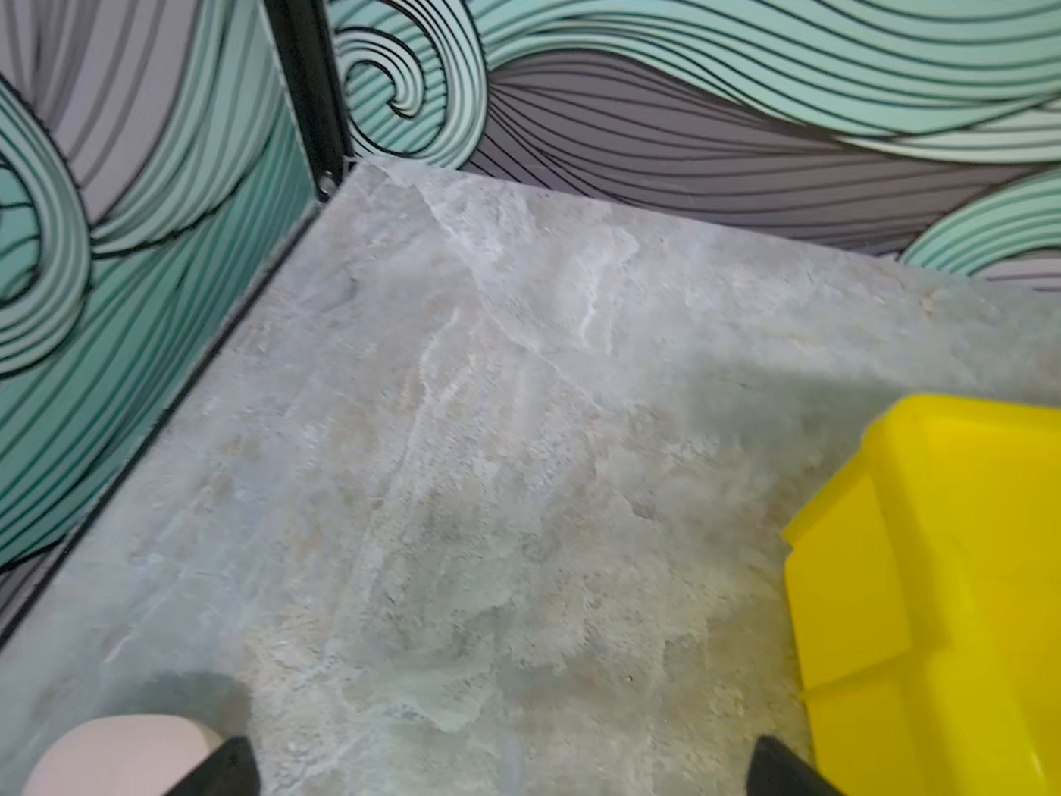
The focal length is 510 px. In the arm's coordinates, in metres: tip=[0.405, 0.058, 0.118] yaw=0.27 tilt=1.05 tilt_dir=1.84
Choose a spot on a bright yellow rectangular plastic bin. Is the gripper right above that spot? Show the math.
Bright yellow rectangular plastic bin: pixel (1015, 560)
Where the gripper would land: (495, 794)
Gap right in the picture ≈ 0.219 m
Gap up in the picture ≈ 0.076 m
Picture right, in the arm's axes = (cos(yaw), sin(yaw)) = (cos(0.27), sin(0.27)) = (0.964, 0.267)
Picture up, in the arm's axes = (-sin(yaw), cos(yaw)) = (-0.267, 0.964)
Move = gap right × picture right + gap up × picture up = 0.219 × (0.964, 0.267) + 0.076 × (-0.267, 0.964) = (0.191, 0.132) m
New position = tip + move = (0.405, 0.058) + (0.191, 0.132) = (0.596, 0.190) m
Length of the move = √(0.191² + 0.132²) = 0.232 m
Lined up (within 0.02 m)? 0.232 ≥ 0.02, so no
